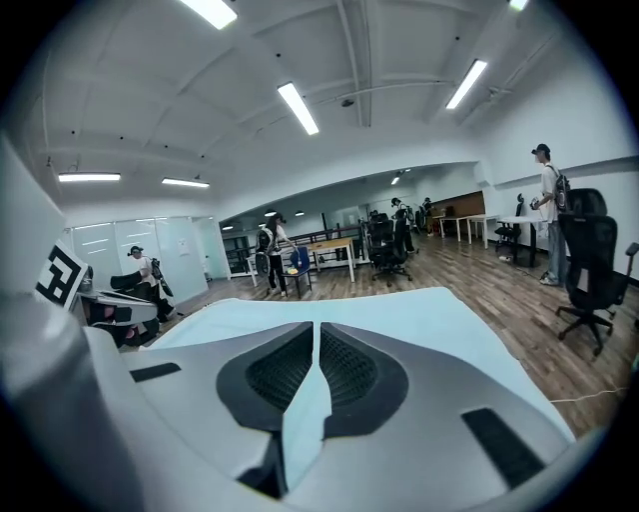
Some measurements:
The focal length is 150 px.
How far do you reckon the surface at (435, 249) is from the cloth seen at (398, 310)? 4228mm
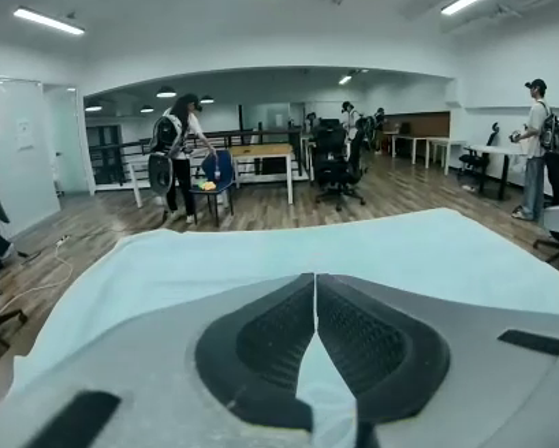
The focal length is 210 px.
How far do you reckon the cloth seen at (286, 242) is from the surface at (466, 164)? 4834mm
